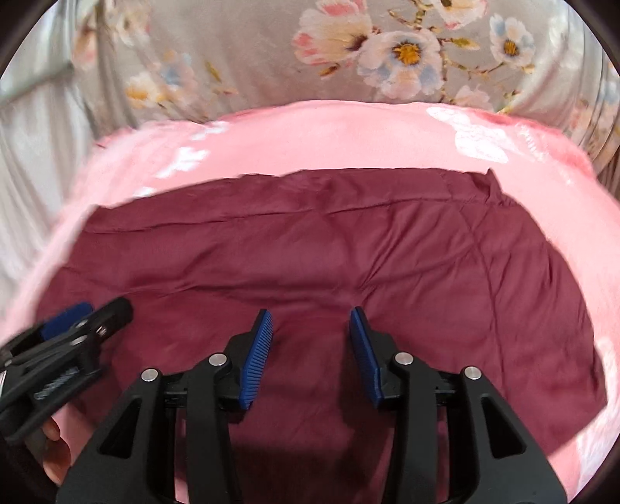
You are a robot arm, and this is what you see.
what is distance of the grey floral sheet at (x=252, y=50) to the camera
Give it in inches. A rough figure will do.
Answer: 15 in
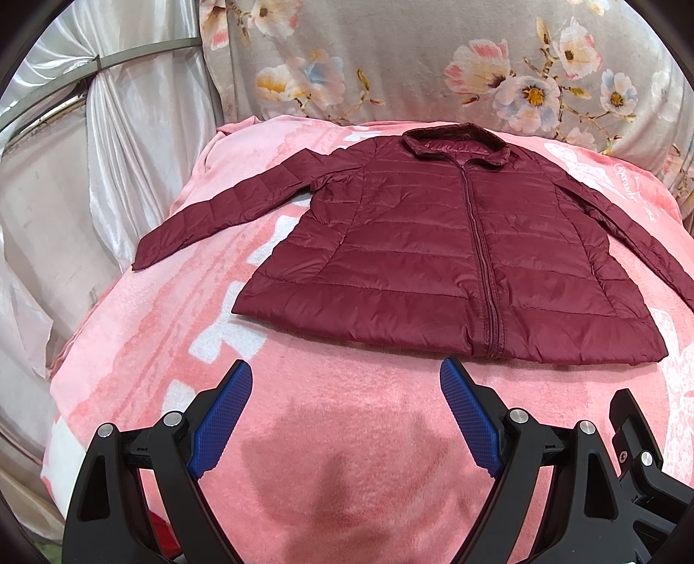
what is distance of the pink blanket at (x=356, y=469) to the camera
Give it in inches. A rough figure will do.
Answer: 7 in
